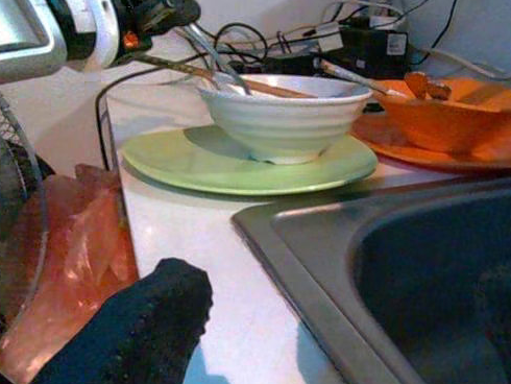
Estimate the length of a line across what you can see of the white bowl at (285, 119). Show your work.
Physical size ≈ 12.3 cm
Endpoints: (213, 119), (355, 119)
Size in pixels = 355 - 213 = 142 px
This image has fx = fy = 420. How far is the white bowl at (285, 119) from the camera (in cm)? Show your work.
Distance = focal length * physical size / size in pixels = 420 * 12.3 / 142 = 36.4 cm
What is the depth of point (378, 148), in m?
0.435
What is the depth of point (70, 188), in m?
0.575
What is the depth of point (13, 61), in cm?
23.7
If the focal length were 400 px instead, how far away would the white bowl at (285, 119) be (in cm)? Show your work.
Distance = focal length * physical size / size in pixels = 400 * 12.3 / 142 = 34.6 cm
